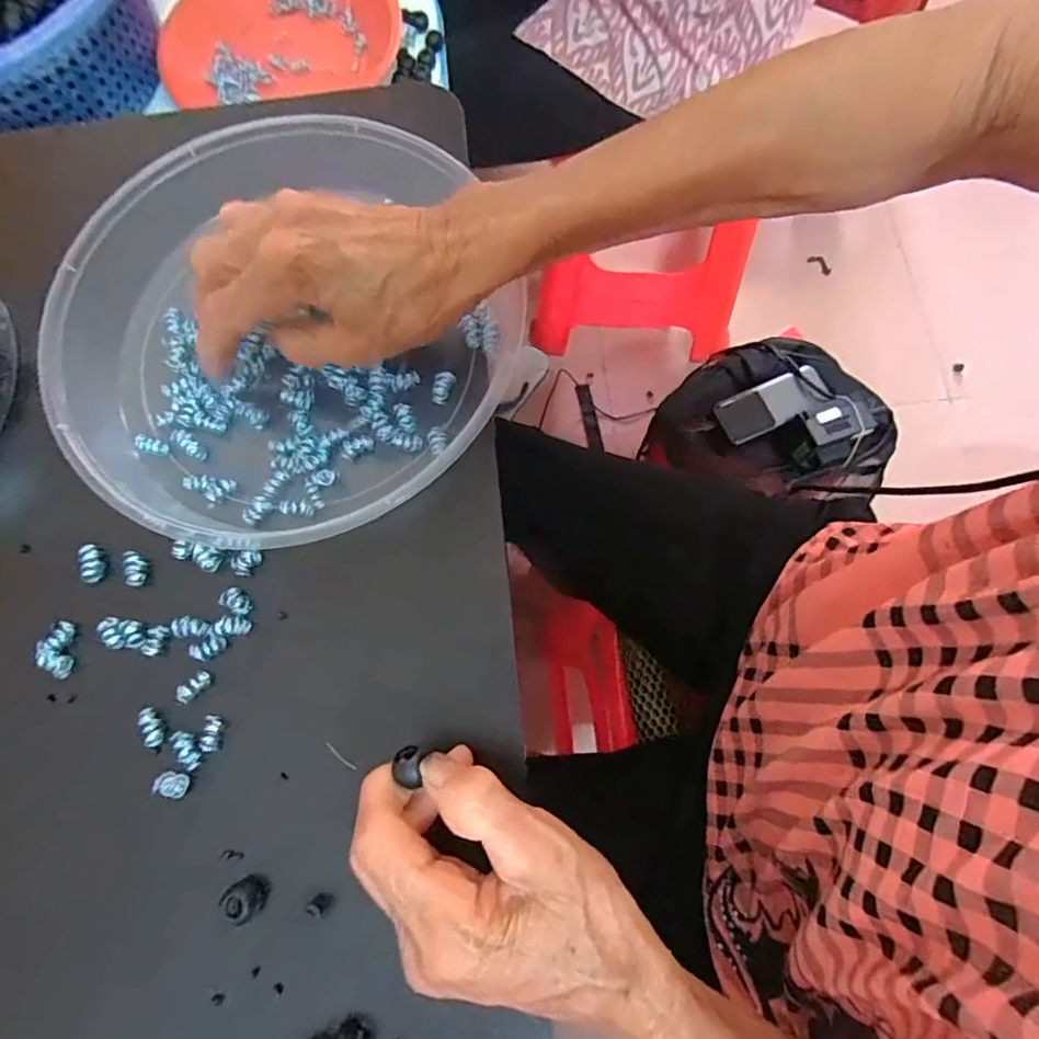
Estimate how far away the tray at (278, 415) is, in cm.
32.2
